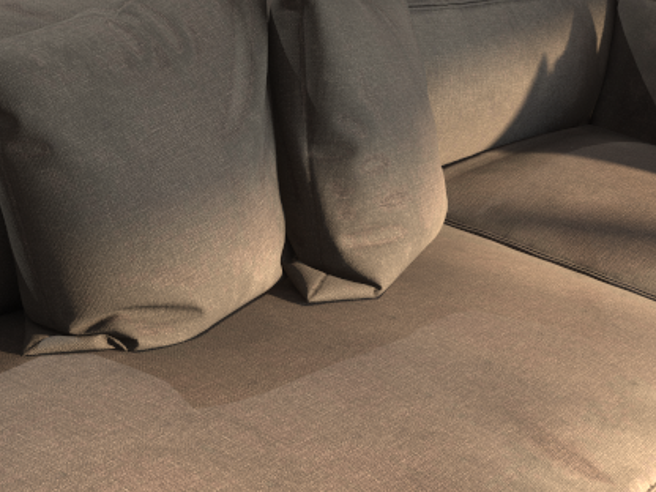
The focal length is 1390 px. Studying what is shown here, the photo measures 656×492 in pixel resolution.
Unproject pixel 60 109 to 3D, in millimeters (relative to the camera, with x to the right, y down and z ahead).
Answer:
(-256, -131, 1380)

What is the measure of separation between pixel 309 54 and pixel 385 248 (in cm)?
25

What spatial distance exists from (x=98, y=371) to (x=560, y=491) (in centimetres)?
48

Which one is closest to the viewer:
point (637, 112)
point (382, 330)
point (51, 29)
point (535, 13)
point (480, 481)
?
point (480, 481)

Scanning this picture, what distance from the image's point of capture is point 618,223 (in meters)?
2.11

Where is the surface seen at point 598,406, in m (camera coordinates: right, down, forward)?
(0.30, 0.18, 1.54)

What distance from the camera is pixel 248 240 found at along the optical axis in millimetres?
1572

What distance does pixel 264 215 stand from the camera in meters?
1.60

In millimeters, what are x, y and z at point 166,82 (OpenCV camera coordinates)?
(-167, -170, 1483)

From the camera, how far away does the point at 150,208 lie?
1.46m

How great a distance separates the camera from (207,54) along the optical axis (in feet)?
5.07

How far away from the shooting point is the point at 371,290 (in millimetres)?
1679

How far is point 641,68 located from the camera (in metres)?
2.71

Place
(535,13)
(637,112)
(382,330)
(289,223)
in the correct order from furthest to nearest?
1. (637,112)
2. (535,13)
3. (289,223)
4. (382,330)

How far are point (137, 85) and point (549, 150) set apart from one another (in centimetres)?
111

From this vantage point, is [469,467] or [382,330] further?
[382,330]

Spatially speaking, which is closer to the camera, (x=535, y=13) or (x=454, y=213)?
(x=454, y=213)

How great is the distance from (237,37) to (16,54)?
31 centimetres

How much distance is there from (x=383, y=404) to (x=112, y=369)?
28cm

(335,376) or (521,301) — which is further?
(521,301)

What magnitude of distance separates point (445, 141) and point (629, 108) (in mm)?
624

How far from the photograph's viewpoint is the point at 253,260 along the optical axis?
1585mm

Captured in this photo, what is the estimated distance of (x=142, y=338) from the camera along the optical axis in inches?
57.9
